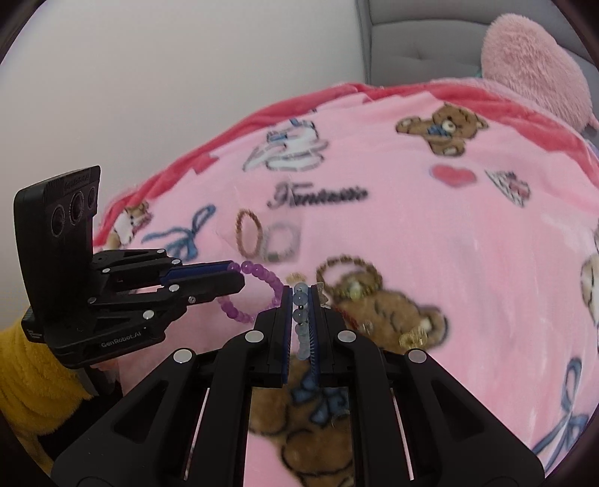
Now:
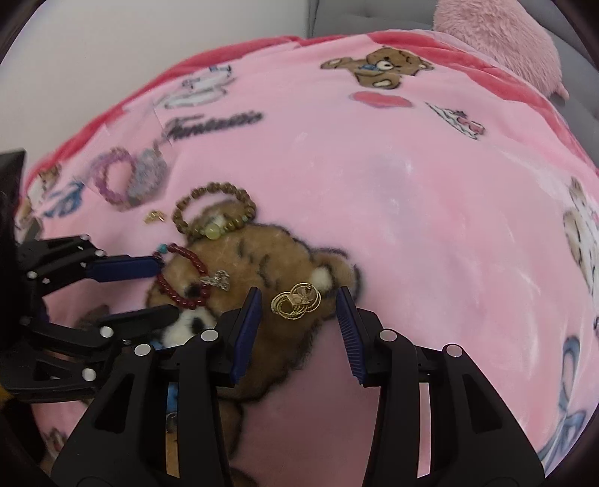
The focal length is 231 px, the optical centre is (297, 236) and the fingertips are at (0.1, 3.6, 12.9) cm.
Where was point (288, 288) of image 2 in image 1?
[407, 331]
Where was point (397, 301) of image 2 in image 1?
[467, 337]
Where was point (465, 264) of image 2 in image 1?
[506, 313]
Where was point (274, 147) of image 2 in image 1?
[385, 227]
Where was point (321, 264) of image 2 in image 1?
[425, 316]
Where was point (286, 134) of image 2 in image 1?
[391, 214]
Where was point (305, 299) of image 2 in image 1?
[418, 337]
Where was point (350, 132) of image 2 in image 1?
[436, 214]
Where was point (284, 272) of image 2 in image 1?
[405, 322]
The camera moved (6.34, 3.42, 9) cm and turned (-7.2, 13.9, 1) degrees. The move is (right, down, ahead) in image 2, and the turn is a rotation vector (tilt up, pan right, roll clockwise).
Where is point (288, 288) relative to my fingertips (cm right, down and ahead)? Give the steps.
Same point in image 1: (407, 331)
Lens distortion: too large to triangulate
Estimated depth ~ 13.1 cm
Right of the camera = (x - centre x) * depth / focal length = (288 - 297) * 13.1 / 231 = -0.5 cm
Down from the camera = (y - centre y) * depth / focal length = (288 - 236) * 13.1 / 231 = 2.9 cm
From the fingertips = (right, down, depth) - fingertips = (-0.5, 2.9, 13.1) - (0.1, 3.6, 12.9) = (-0.6, -0.7, 0.2) cm
Would the fingertips close on that exact spot? yes
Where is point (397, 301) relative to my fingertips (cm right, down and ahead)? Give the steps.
Same point in image 1: (467, 337)
Lens distortion: too large to triangulate
Estimated depth ~ 11.7 cm
Right of the camera ~ 5.5 cm
Down from the camera ~ 3.6 cm
From the fingertips = (right, down, depth) - fingertips = (5.5, 3.6, 11.7) - (0.1, 3.6, 12.9) = (5.4, 0.0, -1.2) cm
Would the fingertips close on that exact spot? no
